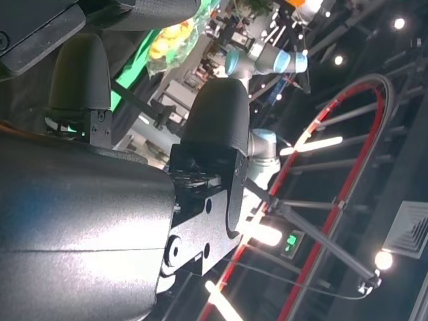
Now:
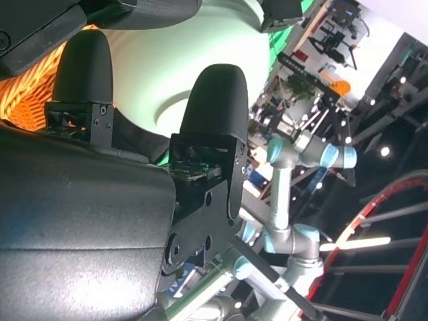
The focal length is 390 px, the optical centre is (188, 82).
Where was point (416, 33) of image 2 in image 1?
out of view
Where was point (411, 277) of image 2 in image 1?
[359, 168]
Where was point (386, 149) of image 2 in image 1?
[339, 58]
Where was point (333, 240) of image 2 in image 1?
[292, 144]
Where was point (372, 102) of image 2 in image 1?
[327, 14]
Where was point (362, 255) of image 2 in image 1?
[318, 155]
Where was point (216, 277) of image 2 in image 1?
hidden
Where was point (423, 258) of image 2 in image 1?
[369, 151]
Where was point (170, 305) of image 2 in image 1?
hidden
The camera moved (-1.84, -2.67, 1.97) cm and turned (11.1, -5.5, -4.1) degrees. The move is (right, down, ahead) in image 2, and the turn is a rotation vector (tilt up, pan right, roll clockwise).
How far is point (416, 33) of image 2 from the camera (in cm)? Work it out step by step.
Same point in image 1: out of view, so can't triangulate
Depth ≈ 251.1 cm
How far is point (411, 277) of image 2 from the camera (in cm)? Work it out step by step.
Same point in image 1: (359, 168)
Lens distortion: small
Without the rotation = (359, 168) rotated by (-11.1, 5.5, 4.1) degrees = (410, 274)
Shift in y = 274 - 277 = -3 px, too small to triangulate
Depth ≈ 321.3 cm
